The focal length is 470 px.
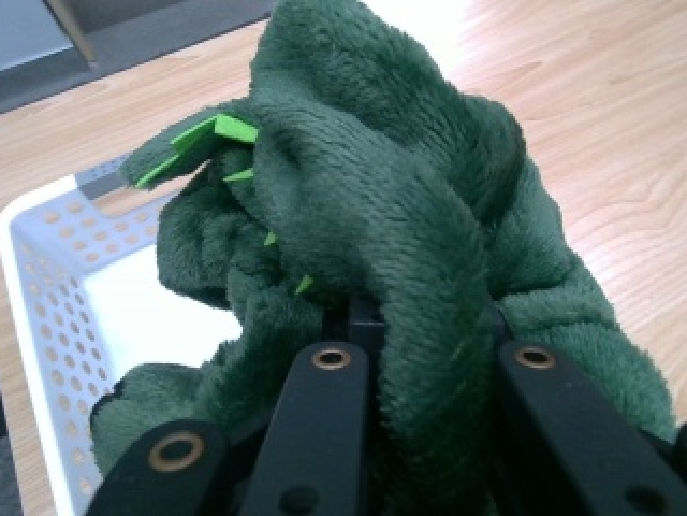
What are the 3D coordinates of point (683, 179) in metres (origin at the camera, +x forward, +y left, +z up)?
(0.351, -0.264, 0.061)

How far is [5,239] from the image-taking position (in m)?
0.261

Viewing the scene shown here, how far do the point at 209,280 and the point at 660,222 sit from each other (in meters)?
0.341

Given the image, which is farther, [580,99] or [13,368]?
[580,99]

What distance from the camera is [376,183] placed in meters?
0.075

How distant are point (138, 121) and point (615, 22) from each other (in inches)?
17.92

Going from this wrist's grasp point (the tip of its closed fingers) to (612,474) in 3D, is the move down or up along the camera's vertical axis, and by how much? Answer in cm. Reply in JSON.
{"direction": "down", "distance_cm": 1.6}

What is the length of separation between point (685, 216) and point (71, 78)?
1414 mm

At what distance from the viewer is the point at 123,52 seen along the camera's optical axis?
4.427 feet

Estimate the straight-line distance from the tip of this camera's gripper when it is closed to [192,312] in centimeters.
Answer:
23.3

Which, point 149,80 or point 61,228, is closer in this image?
point 61,228

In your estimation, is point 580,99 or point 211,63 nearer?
point 580,99

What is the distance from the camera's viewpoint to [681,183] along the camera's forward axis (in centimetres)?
34.8

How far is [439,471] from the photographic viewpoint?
0.073 metres

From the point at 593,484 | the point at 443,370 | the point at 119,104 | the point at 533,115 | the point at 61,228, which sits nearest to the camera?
the point at 593,484

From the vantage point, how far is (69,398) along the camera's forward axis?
23.6cm

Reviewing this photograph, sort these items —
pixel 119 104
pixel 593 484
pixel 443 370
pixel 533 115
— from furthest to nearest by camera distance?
pixel 119 104
pixel 533 115
pixel 443 370
pixel 593 484

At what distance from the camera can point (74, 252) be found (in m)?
0.310

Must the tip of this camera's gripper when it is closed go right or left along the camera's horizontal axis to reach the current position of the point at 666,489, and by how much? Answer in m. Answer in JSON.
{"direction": "right", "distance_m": 0.020}

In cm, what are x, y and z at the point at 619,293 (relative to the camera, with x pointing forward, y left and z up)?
(30.9, -18.7, -2.4)

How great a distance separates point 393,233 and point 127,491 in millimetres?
49

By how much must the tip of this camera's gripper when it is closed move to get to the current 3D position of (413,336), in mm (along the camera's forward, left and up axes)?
(-41, 3, -5)

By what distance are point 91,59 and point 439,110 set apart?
147.2 centimetres

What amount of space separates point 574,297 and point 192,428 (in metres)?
0.076

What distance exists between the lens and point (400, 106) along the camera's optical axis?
0.083 m

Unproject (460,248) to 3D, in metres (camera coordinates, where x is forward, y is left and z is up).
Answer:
(0.074, -0.019, 0.002)

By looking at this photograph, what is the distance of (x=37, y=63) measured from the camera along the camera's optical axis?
1.291 metres
